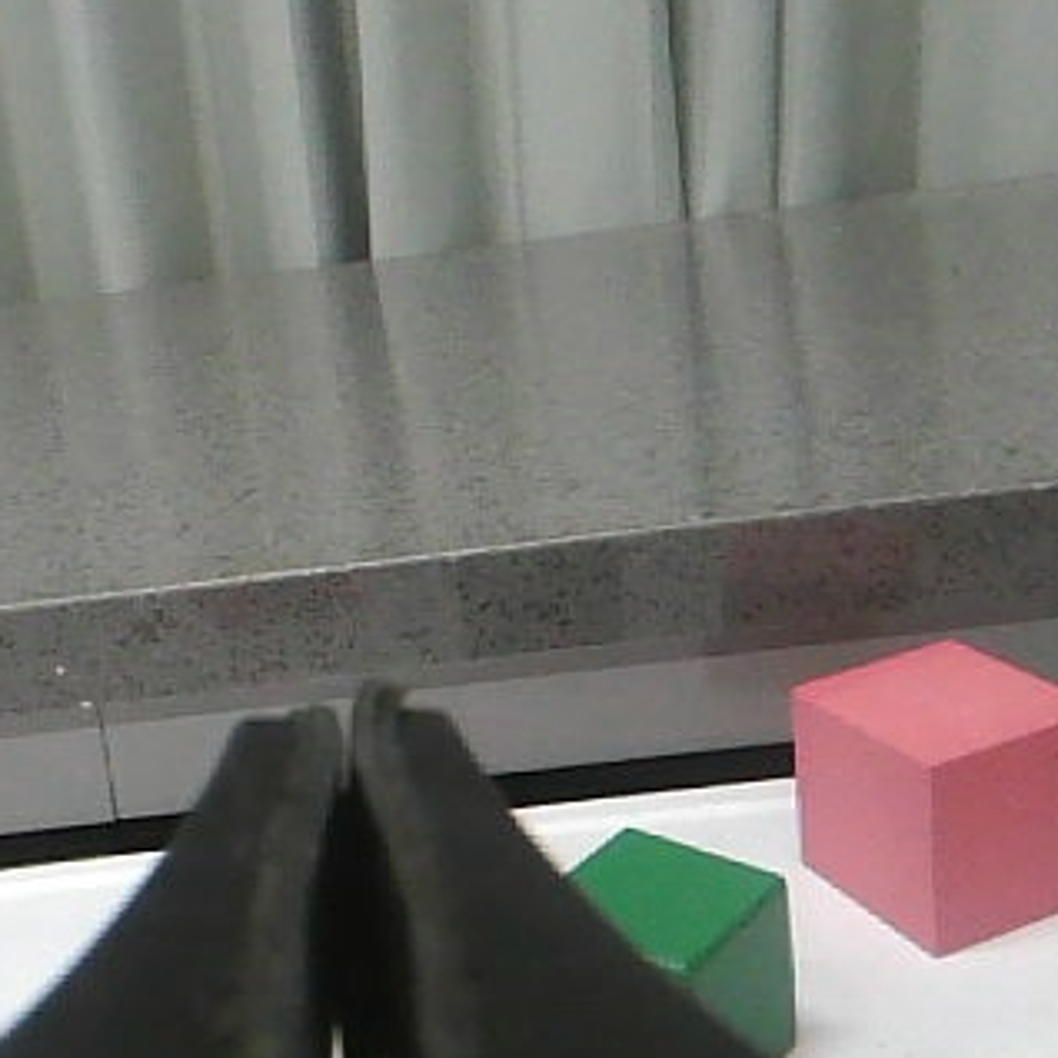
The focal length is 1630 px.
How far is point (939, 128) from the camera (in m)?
1.199
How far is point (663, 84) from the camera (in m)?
1.142
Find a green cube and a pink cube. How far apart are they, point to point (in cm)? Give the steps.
Green cube: at (703, 913), depth ≈ 40.7 cm
Pink cube: at (946, 763), depth ≈ 44.4 cm
Offset across the image ≈ 8.0 cm
Depth offset = 44.4 - 40.7 = 3.7 cm
Distance = sqrt(offset across the image^2 + depth offset^2) = sqrt(8.0^2 + 3.7^2) = 8.8 cm
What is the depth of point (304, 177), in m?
1.156
